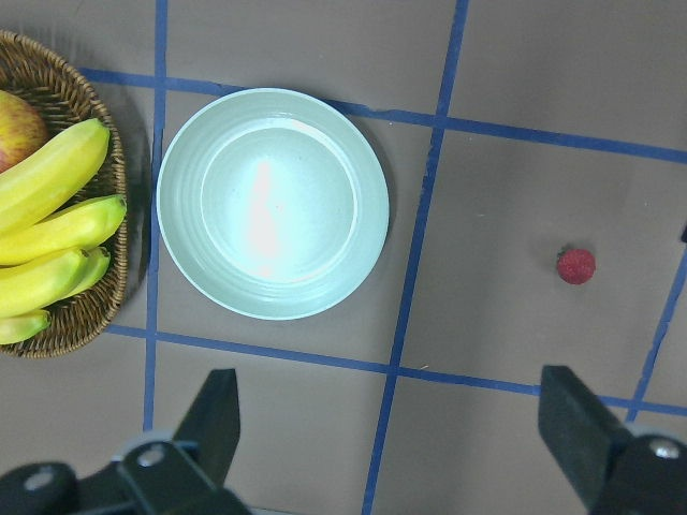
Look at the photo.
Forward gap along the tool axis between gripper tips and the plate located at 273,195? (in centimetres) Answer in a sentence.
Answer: The approach-axis offset between the TCP and the plate located at 273,195 is 29.1cm.
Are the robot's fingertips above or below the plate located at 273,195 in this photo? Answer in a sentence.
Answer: In the photo, the robot's fingertips are below the plate located at 273,195.
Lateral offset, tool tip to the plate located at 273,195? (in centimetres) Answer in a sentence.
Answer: Taken left-right from the claw, the plate located at 273,195 is located 8.7cm left.
